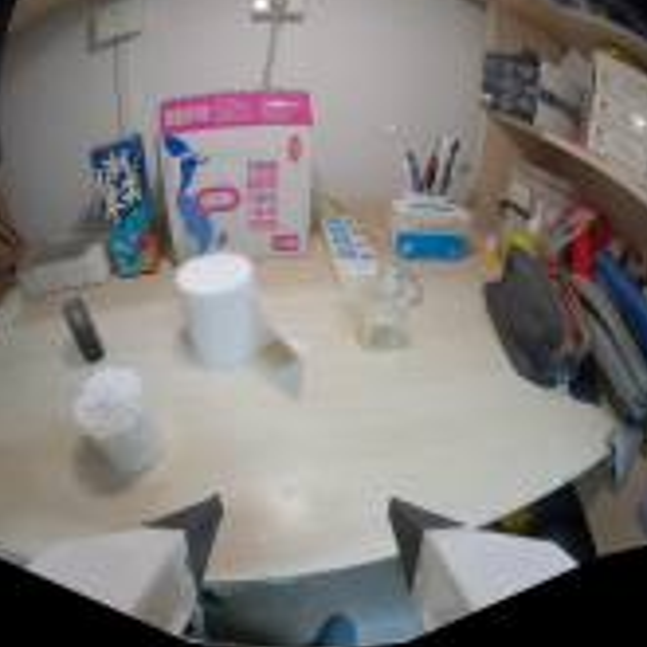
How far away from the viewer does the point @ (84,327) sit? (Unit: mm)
328
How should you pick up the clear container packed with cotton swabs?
Grip it gently around its sides and keep it upright so the swabs don't spill.
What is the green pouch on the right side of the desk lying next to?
The pouch is dark grey, not green; it's beside other pouches.
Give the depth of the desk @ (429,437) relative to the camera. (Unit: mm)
328
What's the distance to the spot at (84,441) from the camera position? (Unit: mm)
281
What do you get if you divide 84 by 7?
84 divided by 7 is 12.
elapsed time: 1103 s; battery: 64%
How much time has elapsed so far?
1103 seconds have elapsed.
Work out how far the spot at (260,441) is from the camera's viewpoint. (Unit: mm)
312
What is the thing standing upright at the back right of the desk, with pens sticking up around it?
It is a small blue and white box.
